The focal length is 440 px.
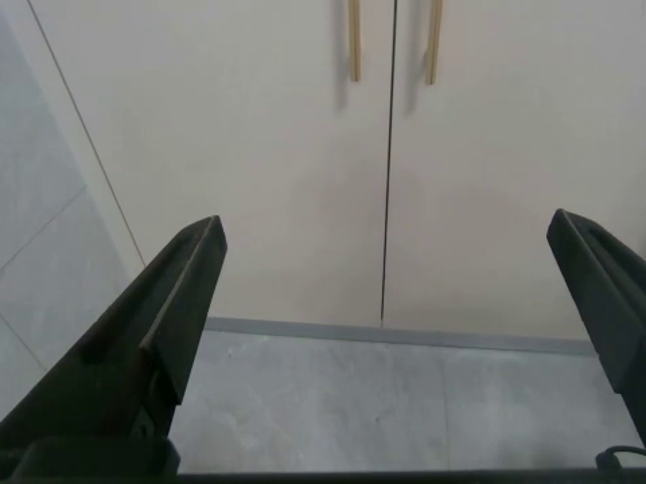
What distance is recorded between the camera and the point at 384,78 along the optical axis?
480mm

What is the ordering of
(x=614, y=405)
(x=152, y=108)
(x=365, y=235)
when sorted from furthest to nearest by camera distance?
(x=614, y=405) → (x=365, y=235) → (x=152, y=108)

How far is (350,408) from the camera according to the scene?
76.4cm

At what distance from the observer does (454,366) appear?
80.6 centimetres

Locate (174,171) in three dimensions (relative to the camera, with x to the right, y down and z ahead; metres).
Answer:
(-0.203, -0.096, 0.609)

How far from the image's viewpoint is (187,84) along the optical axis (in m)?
0.524

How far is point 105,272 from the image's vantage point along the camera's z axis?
0.702 metres

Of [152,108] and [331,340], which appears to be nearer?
[152,108]

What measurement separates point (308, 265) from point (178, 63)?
0.331 metres

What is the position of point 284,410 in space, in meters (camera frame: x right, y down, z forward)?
(-0.068, 0.301, 0.769)

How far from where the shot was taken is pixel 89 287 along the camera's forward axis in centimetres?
67.0

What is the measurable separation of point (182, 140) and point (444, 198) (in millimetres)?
350

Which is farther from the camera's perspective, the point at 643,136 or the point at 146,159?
the point at 146,159

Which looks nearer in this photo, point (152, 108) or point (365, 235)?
point (152, 108)

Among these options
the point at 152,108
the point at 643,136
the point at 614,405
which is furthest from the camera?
the point at 614,405

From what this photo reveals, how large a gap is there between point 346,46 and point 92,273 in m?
0.498

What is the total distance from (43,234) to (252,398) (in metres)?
0.430

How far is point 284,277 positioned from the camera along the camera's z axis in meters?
0.710

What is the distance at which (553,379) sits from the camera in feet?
2.512

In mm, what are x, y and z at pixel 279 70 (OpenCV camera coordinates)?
(-49, -193, 495)

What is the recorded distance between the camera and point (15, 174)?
537mm

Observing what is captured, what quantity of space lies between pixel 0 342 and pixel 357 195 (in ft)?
1.540

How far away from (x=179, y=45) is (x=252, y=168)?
6.55 inches
